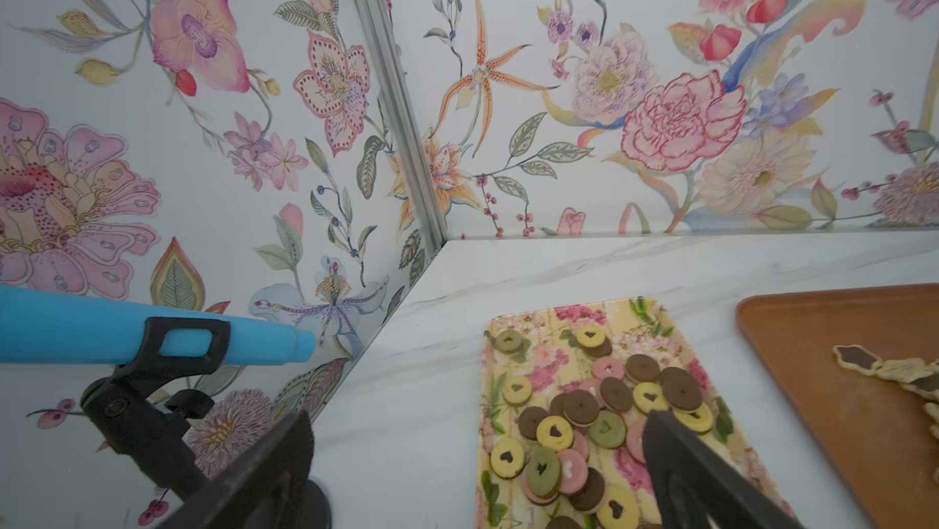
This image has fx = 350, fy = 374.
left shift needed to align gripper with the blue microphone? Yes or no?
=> yes
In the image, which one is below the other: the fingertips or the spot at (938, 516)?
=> the spot at (938, 516)
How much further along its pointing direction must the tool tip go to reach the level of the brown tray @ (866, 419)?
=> 11.6 centimetres
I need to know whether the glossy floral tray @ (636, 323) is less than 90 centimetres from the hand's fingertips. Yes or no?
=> yes
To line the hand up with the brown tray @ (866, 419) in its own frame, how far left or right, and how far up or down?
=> right 29.9 centimetres, down 15.0 centimetres
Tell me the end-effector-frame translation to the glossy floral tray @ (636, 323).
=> right 17.9 centimetres, down 17.2 centimetres, forward 24.8 centimetres
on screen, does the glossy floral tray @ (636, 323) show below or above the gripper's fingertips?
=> above
